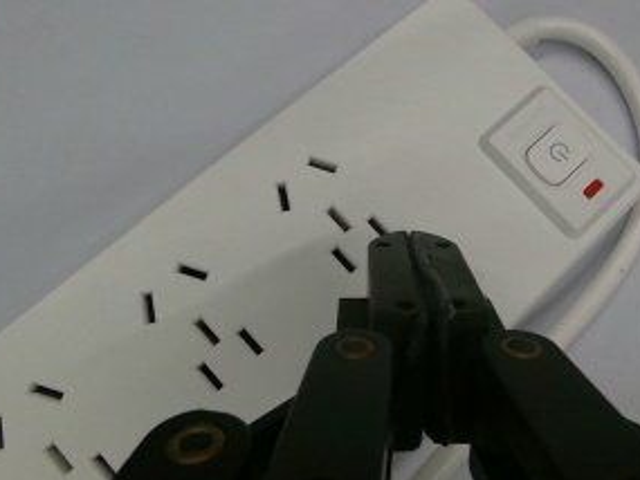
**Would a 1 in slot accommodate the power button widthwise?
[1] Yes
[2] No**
[1] Yes

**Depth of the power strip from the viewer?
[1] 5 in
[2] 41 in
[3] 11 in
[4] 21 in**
[1] 5 in

